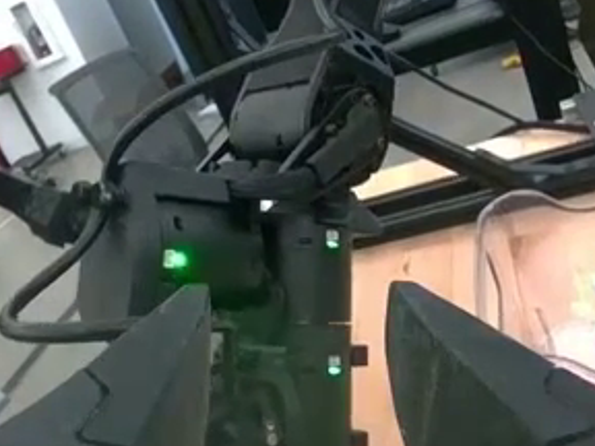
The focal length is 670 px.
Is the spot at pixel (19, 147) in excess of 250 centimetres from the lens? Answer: yes
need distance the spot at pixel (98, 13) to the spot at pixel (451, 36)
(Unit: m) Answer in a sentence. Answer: The spot at pixel (451, 36) lies at a distance from the spot at pixel (98, 13) of about 4.885 metres.
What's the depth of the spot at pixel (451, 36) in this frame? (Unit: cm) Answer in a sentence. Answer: Measured from the camera, the spot at pixel (451, 36) is 110.6 centimetres away.
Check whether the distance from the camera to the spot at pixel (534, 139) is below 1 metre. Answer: yes
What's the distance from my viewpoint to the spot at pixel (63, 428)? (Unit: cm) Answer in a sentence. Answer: Along the camera's viewing axis, the spot at pixel (63, 428) is 6.0 centimetres out.
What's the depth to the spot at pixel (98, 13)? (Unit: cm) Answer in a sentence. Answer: The range from the camera to the spot at pixel (98, 13) is 536.4 centimetres.
